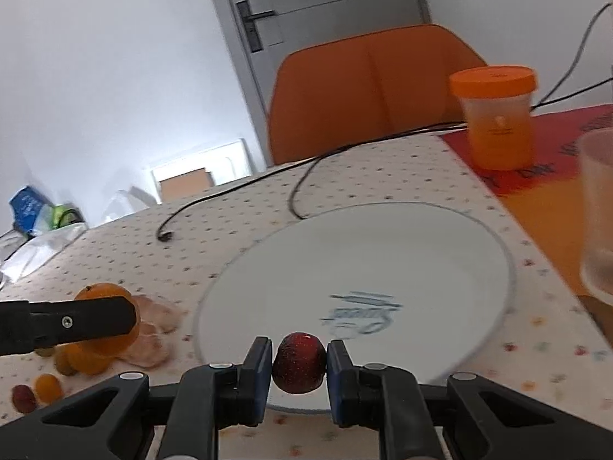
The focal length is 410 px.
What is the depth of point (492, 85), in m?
0.368
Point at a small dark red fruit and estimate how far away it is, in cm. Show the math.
Position in the image: (299, 362)
Endpoints: (292, 394), (308, 333)
Span in pixels = √((308 - 292)² + (394 - 333)²) = 63 px
True span ≈ 2.0 cm
Depth = focal length × true span / span in pixels = 410 × 2.0 / 63 = 13.0 cm
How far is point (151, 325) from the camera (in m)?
0.304
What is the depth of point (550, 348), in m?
0.202
